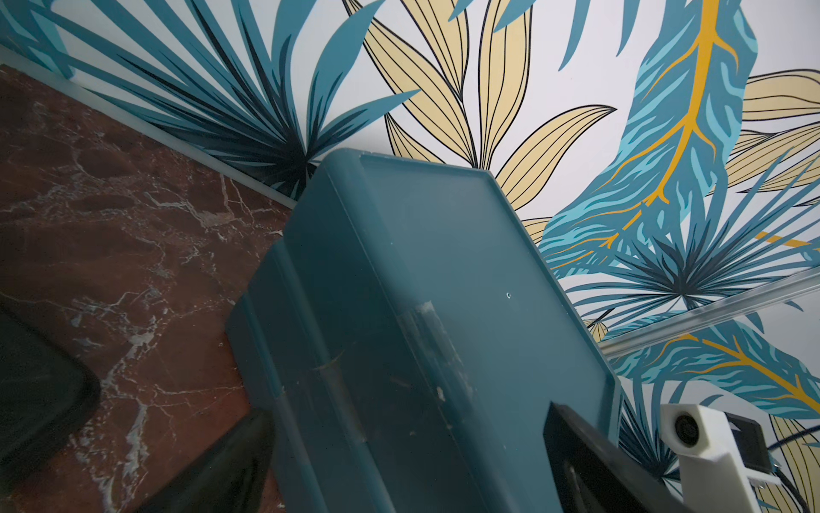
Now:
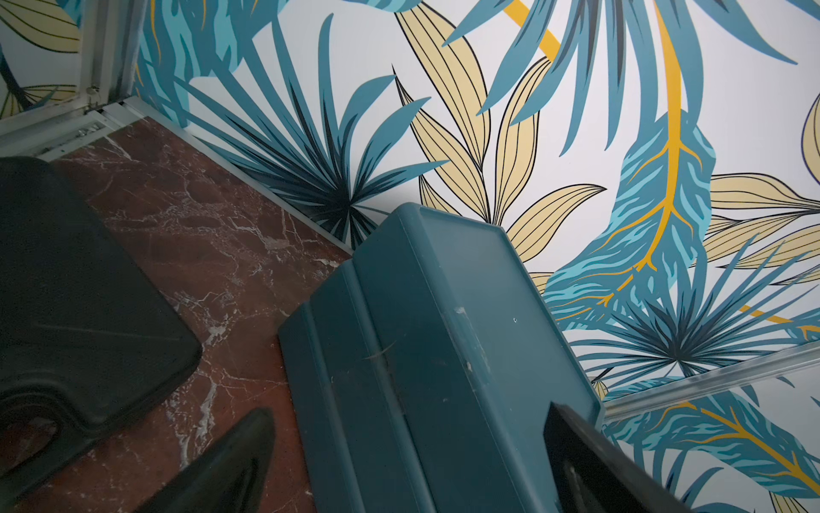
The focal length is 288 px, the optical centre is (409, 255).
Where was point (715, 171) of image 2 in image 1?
[754, 71]
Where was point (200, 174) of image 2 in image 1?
[97, 139]
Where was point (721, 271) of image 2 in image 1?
[742, 196]
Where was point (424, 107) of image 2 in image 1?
[378, 15]
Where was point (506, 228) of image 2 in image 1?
[496, 172]
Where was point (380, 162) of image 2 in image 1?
[333, 100]
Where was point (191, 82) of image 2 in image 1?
[54, 9]
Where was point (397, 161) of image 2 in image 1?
[354, 97]
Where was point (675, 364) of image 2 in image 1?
[679, 299]
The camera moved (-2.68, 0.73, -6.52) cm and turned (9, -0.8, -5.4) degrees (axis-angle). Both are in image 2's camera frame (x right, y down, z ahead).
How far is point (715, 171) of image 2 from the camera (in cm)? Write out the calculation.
Match in image 1: (754, 71)
Lens distortion: small, but non-square pixels can throw off triangulation
Estimated depth: about 40.2 cm
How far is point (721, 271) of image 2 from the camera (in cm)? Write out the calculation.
Match in image 1: (742, 196)
Lens distortion: small
With the camera's turn undone = (742, 196) rotated by (-9, 0.8, 5.4) degrees = (750, 273)
Shift in x = 750 - 721 = 29 px
Pixels from centre = 750 - 409 = 341 px
Depth = (focal length * move right - pixels from centre * move ahead) / shift = (288 * (-2.68) - 341 * (-6.52)) / 29 = (-771.84 - (-2223.32)) / 29 = 1451.48 / 29 = 50.1 cm
